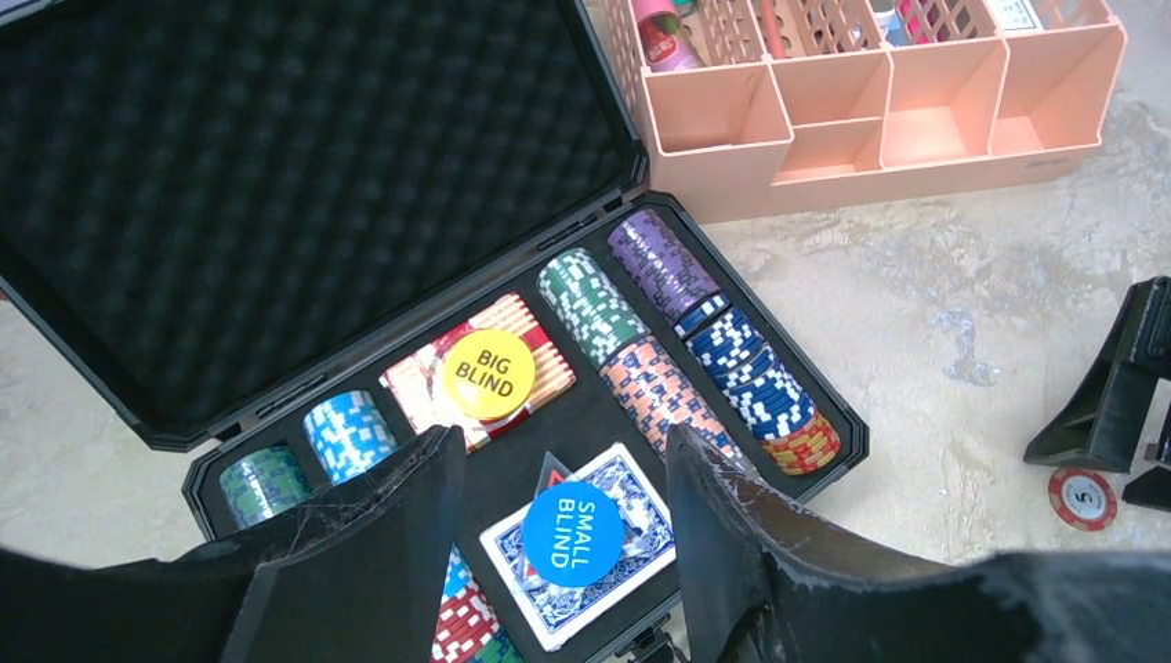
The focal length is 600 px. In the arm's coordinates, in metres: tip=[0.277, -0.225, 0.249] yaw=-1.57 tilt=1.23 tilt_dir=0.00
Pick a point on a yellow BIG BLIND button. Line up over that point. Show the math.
Yellow BIG BLIND button: at (489, 365)
Spot straight below the gripper: (573, 512)
Offset right in the picture: about -0.047 m
Offset up in the picture: about 0.076 m
Picture right, in the arm's axes = (cos(yaw), sin(yaw)) = (cos(-1.57), sin(-1.57)) = (0.001, -1.000)
Picture up, in the arm's axes = (-sin(yaw), cos(yaw)) = (1.000, 0.001)
Move = offset right * picture right + offset up * picture up = -0.047 * (0.001, -1.000) + 0.076 * (1.000, 0.001) = (0.076, 0.047) m
New position = tip + move = (0.277, -0.225) + (0.076, 0.047) = (0.353, -0.178) m
Length of the move = sqrt(0.076^2 + 0.047^2) = 0.089 m
Lined up before the move (within 0.02 m)? 0.089 >= 0.02, so no
